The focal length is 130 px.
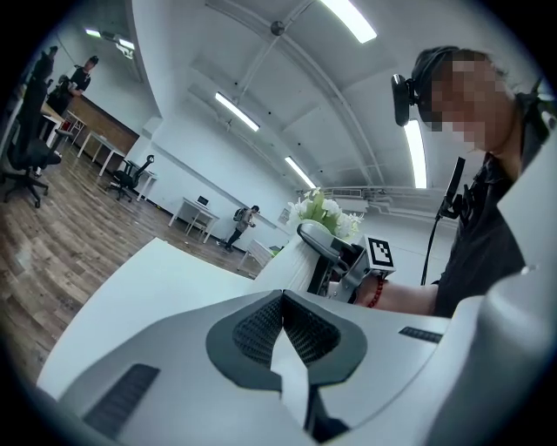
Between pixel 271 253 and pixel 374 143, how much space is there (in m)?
2.959

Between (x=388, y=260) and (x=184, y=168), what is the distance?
4.421m

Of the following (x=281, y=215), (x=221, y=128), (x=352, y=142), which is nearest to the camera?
(x=352, y=142)

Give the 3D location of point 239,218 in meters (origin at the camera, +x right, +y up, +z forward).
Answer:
(-1.245, 0.166, 3.879)

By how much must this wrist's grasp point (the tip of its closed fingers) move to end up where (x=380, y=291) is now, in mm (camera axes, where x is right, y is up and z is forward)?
(160, -61, 65)

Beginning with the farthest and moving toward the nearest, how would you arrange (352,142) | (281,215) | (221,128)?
(281,215), (221,128), (352,142)

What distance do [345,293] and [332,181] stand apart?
14.315ft

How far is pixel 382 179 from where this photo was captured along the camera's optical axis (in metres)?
2.573

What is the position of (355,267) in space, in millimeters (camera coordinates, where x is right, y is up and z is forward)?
(118, -70, 185)

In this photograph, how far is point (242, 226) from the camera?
370.5 centimetres

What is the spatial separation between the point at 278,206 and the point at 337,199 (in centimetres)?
208.9

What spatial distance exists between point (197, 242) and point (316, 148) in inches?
147.83

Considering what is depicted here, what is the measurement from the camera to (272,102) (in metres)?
2.343

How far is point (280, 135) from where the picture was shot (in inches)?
118.15

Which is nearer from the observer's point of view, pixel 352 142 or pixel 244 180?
pixel 352 142

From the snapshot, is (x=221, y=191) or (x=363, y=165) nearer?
(x=363, y=165)

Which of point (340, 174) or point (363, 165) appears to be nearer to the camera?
point (363, 165)

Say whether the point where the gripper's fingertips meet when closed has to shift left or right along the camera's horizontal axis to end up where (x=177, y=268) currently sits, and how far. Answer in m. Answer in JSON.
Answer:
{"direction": "left", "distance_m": 0.299}

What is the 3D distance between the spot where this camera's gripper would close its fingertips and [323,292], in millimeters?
137

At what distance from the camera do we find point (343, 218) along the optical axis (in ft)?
0.774

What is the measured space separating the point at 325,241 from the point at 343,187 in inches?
135.99

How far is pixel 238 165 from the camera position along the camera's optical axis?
381.1 cm

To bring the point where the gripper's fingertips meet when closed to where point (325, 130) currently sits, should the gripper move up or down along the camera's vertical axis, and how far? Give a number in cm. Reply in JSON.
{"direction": "up", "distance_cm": 212.5}

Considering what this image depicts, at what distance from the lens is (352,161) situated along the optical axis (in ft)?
9.355

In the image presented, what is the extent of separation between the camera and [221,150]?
3466 millimetres

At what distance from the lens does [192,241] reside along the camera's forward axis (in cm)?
255.6

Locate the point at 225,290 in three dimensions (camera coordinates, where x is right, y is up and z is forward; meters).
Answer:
(-0.169, -0.206, 0.361)
